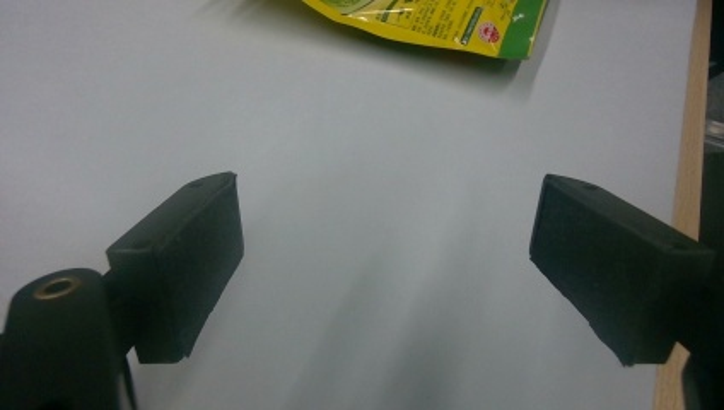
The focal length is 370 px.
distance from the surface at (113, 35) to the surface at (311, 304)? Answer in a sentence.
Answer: Going straight from the surface at (113, 35) to the surface at (311, 304) covers 236 millimeters.
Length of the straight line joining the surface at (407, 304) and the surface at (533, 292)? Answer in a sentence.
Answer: As the crow flies, the surface at (407, 304) to the surface at (533, 292) is 49 millimeters.
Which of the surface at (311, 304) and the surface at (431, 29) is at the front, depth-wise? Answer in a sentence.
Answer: When the surface at (311, 304) and the surface at (431, 29) are compared by distance to the camera, the closer is the surface at (311, 304).
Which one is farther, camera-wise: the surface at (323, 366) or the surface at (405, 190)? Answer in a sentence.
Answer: Of the surface at (323, 366) and the surface at (405, 190), the one farther from the camera is the surface at (405, 190).
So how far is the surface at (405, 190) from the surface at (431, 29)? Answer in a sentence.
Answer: The actual distance between the surface at (405, 190) and the surface at (431, 29) is close to 105 millimeters.
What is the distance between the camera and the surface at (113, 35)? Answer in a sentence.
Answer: Looking through the camera, the surface at (113, 35) is about 246 millimeters away.
